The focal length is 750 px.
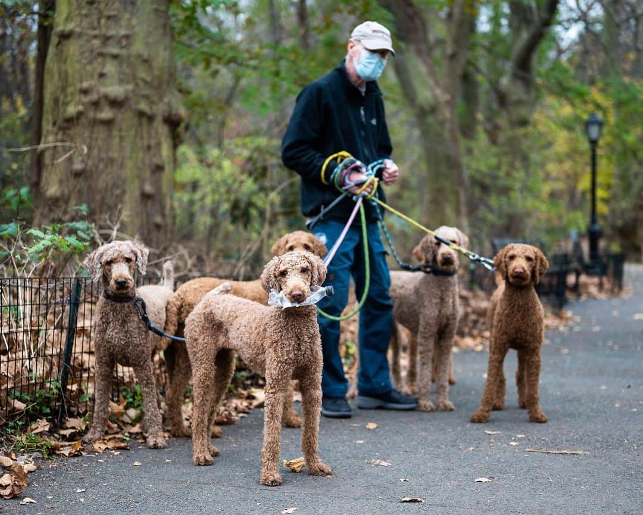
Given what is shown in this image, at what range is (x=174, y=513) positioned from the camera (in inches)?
139

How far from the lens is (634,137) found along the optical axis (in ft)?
71.8

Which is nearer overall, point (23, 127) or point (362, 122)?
point (362, 122)

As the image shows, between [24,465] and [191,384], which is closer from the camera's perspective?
[24,465]

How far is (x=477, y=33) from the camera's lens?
20.3 m

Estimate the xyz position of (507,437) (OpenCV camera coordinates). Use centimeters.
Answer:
(123, 119, 495)

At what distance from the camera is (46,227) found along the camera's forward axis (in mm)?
5398

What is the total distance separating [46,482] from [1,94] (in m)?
10.1

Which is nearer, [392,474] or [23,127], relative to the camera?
[392,474]

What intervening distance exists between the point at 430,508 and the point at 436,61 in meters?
17.8

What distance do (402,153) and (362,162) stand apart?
69.9 feet

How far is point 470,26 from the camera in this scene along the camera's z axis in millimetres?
16750

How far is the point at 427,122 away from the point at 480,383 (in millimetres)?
8030

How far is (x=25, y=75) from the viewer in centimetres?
1151

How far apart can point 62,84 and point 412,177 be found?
19.3 m

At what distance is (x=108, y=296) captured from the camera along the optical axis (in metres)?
4.64

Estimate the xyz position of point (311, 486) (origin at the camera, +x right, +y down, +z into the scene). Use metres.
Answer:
(-0.05, 1.21, 3.93)

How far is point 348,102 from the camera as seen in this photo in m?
5.80

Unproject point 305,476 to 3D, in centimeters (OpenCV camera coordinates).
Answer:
(-9, 121, 413)

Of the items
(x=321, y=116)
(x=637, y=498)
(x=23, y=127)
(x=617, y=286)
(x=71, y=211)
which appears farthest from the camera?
(x=617, y=286)

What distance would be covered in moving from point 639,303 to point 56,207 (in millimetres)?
11402

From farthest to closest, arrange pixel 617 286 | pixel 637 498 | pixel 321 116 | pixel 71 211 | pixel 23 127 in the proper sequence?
pixel 617 286 > pixel 23 127 > pixel 71 211 > pixel 321 116 > pixel 637 498

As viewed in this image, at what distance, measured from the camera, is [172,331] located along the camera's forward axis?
509cm
